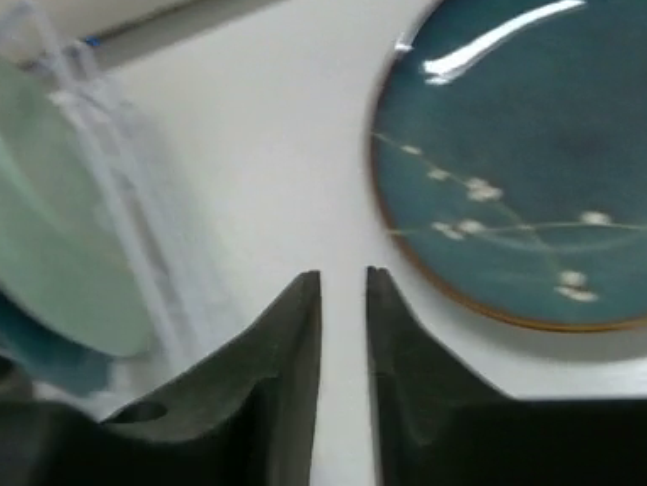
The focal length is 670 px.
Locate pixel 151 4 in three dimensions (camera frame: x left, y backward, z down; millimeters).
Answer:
(139, -539, -193)

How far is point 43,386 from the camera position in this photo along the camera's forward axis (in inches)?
12.32

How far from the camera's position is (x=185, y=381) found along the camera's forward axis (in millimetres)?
91

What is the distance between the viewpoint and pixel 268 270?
388 millimetres

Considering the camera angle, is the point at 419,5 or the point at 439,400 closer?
the point at 439,400

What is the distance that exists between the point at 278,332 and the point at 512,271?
21.6cm

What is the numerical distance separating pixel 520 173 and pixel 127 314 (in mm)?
206

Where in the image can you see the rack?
(136, 212)

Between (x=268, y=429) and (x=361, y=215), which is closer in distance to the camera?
(x=268, y=429)

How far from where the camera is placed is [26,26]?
56.9 cm

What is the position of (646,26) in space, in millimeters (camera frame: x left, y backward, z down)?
(-157, -309, -105)

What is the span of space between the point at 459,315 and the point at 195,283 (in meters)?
0.169

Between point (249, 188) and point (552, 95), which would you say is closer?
point (552, 95)

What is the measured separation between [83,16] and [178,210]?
227 mm

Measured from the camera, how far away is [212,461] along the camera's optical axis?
2.05 inches

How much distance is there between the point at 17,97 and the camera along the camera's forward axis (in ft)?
1.110

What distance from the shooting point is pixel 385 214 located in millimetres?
333

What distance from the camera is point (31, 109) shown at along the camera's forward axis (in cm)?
34.6
